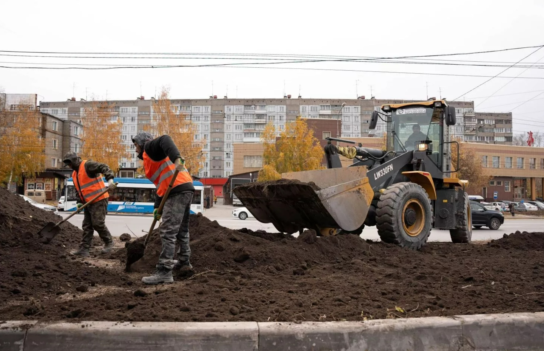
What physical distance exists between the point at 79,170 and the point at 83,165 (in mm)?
135

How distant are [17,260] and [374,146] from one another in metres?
46.3

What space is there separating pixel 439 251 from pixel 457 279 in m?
3.22

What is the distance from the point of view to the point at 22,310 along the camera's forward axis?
3.40 meters

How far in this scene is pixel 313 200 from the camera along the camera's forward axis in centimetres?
649

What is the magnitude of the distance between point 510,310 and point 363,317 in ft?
4.34

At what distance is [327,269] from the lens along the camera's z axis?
541 cm

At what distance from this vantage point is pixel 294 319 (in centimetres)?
319

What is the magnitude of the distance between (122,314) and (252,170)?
59.2 m

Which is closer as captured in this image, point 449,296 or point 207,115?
point 449,296

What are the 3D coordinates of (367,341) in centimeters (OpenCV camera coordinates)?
(67, 116, 301)

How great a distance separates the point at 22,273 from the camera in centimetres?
485

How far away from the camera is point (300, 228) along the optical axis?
7.77 metres

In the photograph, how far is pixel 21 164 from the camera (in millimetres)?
39812

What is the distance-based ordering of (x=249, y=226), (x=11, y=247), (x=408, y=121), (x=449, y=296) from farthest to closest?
(x=249, y=226)
(x=408, y=121)
(x=11, y=247)
(x=449, y=296)

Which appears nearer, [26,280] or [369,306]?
[369,306]

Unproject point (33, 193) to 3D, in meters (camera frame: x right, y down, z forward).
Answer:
(-23.42, 1.80, 42.53)

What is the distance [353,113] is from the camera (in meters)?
77.7

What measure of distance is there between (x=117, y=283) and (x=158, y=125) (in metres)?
34.9

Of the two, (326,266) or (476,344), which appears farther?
(326,266)

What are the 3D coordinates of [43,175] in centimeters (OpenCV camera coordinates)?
(-2571, -2, 4862)

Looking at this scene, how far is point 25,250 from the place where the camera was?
21.0 feet

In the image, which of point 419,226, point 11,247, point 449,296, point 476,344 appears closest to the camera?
point 476,344
